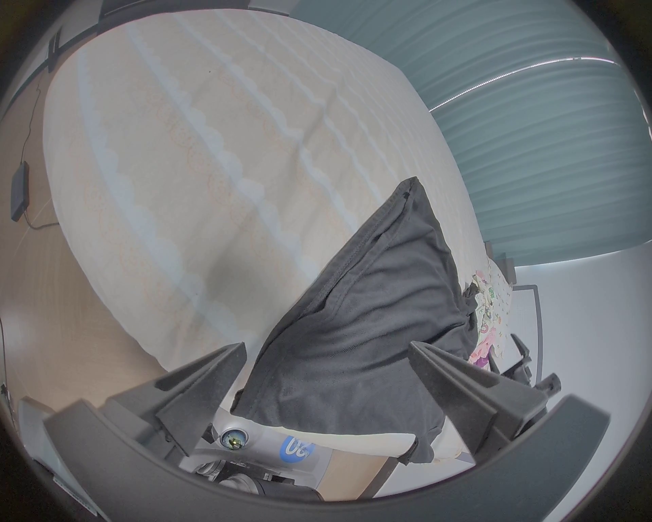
Along the viewing direction, how far away is the surface at [257, 150]? (Unit: cm) No need to be exact. approx. 13 centimeters
depth from camera for the surface at [396, 118]
(Unit: cm) No need to be exact. approx. 35 centimeters
How far is it from the surface at [198, 233] over to the surface at [337, 180]? (Unit: cm) No need to be exact. approx. 15 centimeters
Checking: how far is the surface at [198, 233] from my camera right now? (Unit: cm) No need to be exact. approx. 10 centimeters
whats closer to the camera the surface at [337, 180] or the surface at [416, 138] the surface at [337, 180]
How far is the surface at [324, 227] away from the surface at [214, 302]? (Unit: cm) No need to be exact. approx. 11 centimeters
the camera and the surface at [214, 302] more than 5 centimeters apart? Reply YES or NO. YES
